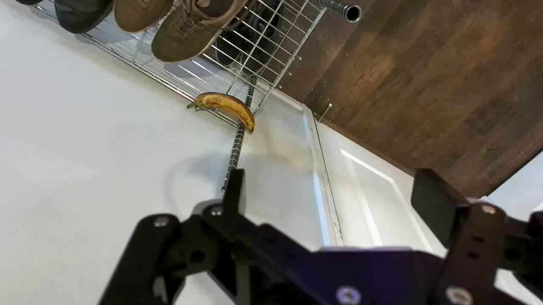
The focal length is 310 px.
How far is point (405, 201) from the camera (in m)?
1.272
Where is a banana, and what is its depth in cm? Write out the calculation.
Location: (225, 103)
Opposite edges: (196, 97), (254, 119)
Size in pixels = sqrt((254 - 196)^2 + (119 - 97)^2) = 62 px
Actual size: about 15.7 cm
Distance = focal length * actual size / size in pixels = 310 * 15.7 / 62 = 78.5 cm
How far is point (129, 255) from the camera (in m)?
0.089
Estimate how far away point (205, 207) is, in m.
0.116
